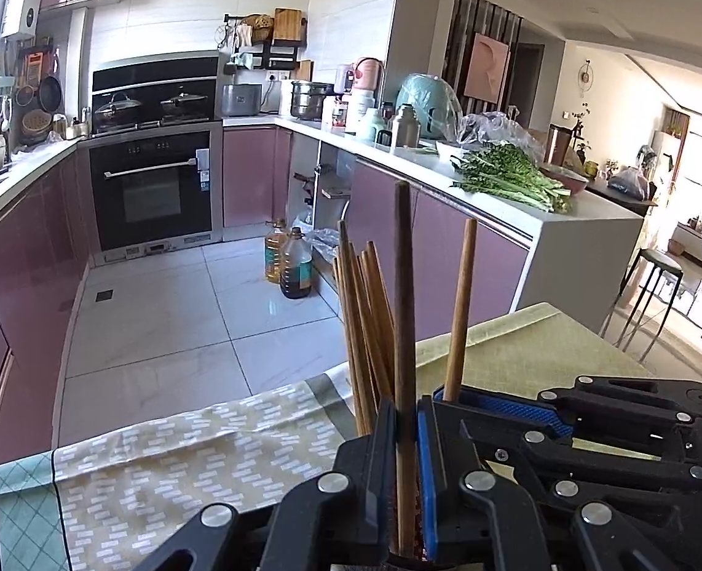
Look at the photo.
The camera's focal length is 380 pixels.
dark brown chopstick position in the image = <404, 296>
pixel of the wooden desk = Not in frame.
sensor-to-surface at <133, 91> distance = 1.85 metres.
